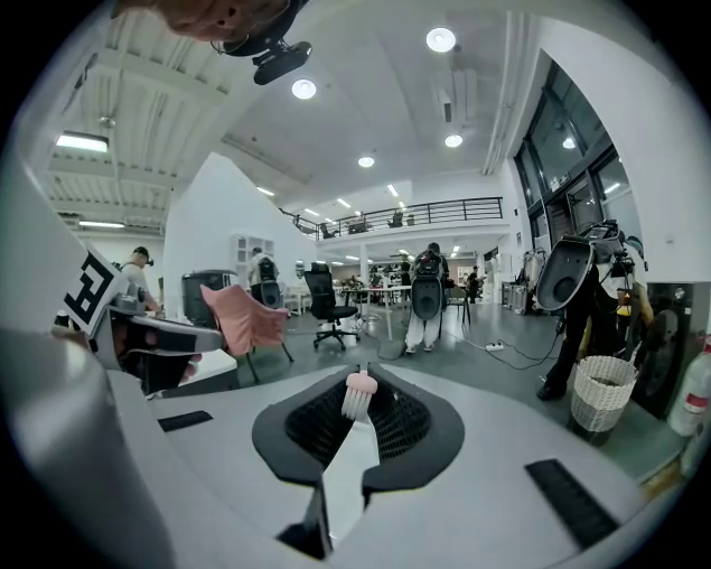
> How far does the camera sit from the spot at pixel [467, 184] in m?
Somewhere near 4.73 m.
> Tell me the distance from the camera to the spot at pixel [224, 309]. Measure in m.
It's about 1.18 m away.
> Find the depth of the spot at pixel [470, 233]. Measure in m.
It's roughly 4.67 m from the lens.
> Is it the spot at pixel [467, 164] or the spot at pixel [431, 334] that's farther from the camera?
My answer is the spot at pixel [467, 164].
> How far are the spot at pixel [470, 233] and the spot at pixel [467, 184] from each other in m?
Approximately 1.92 m.
